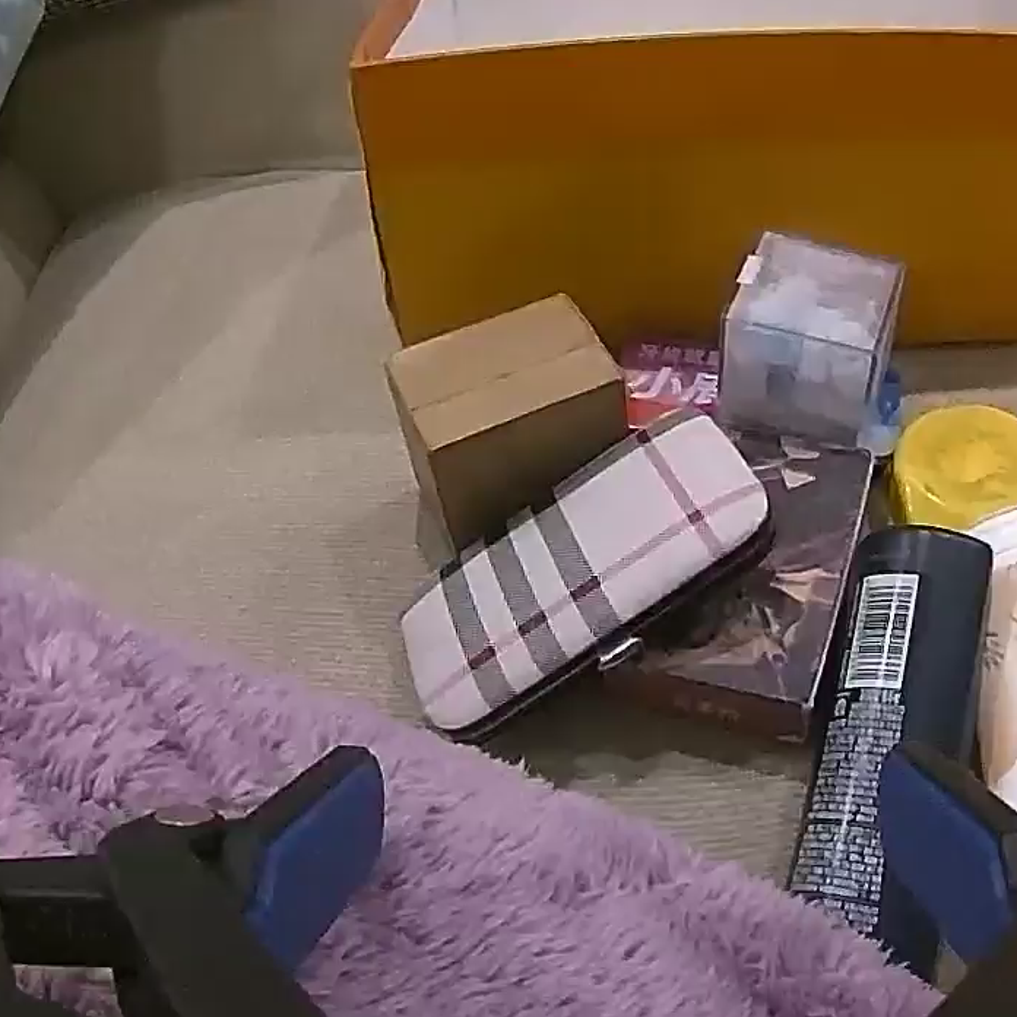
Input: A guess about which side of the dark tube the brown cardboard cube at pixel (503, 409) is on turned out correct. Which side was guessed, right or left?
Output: Left
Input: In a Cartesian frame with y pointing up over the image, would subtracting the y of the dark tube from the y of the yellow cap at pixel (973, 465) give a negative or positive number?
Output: Positive
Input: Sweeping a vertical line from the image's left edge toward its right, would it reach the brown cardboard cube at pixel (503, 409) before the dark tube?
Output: Yes
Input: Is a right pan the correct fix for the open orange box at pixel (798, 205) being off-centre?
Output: Yes
